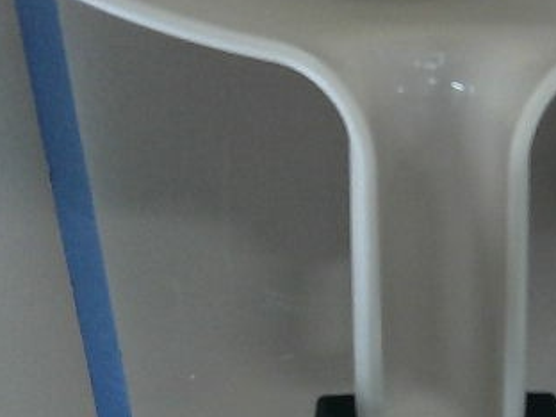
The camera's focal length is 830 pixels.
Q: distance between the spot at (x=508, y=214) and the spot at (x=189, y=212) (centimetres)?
10.2 cm
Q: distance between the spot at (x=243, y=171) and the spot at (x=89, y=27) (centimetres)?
5.0 cm
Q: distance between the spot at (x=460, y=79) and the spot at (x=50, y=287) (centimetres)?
13.3 cm
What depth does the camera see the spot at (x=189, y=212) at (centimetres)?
22.2 cm
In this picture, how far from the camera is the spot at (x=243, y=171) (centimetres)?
21.6 cm
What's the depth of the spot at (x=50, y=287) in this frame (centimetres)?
23.3 cm
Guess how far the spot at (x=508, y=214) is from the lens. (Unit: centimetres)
14.2 cm
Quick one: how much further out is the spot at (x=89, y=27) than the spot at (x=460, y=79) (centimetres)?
5.8 cm
